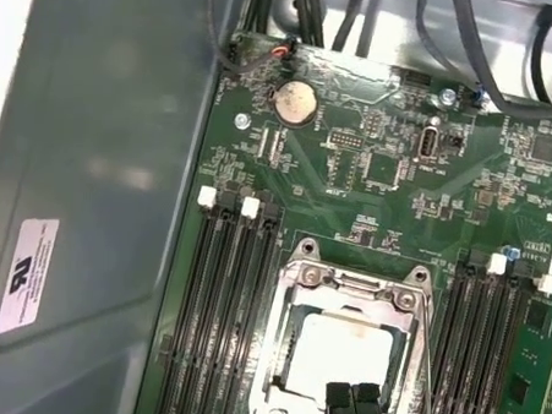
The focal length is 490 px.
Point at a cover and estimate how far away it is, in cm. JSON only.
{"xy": [289, 322], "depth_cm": 23.1}
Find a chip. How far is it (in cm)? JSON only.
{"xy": [340, 353], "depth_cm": 22.7}
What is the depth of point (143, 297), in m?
0.22
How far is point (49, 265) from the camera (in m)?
0.14
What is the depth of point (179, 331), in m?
0.23
